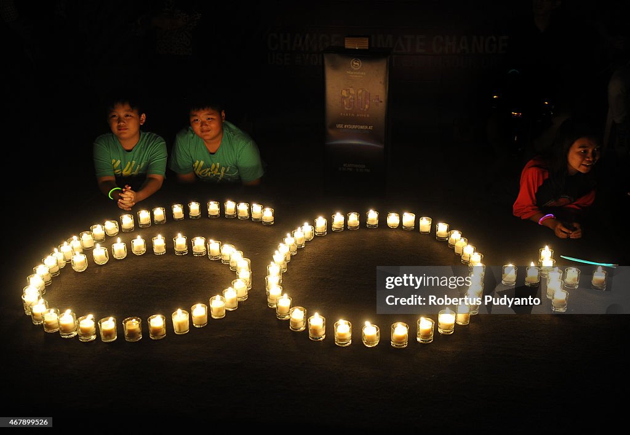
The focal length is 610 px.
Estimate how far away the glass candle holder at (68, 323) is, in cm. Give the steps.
Edges: (67, 309), (69, 338)
Physical span: about 19.3 cm
Span in pixels = sqrt((69 - 67)^2 + (338 - 309)^2) = 29 px
Depth = focal length * physical span / span in pixels = 610 * 19.3 / 29 = 406.0 cm
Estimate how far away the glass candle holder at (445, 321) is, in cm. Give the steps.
Edges: (446, 308), (446, 334)
Physical span: about 17.8 cm
Span in pixels = 334 - 308 = 26 px
Depth = focal length * physical span / span in pixels = 610 * 17.8 / 26 = 417.6 cm
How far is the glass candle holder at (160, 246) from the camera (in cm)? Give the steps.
Edges: (158, 234), (160, 255)
Physical span: about 18.3 cm
Span in pixels = sqrt((160 - 158)^2 + (255 - 234)^2) = 21 px
Depth = focal length * physical span / span in pixels = 610 * 18.3 / 21 = 531.6 cm
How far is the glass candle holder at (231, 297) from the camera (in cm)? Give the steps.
Edges: (228, 287), (232, 310)
Physical span: about 17.3 cm
Span in pixels = sqrt((232 - 228)^2 + (310 - 287)^2) = 23 px
Depth = focal length * physical span / span in pixels = 610 * 17.3 / 23 = 458.8 cm
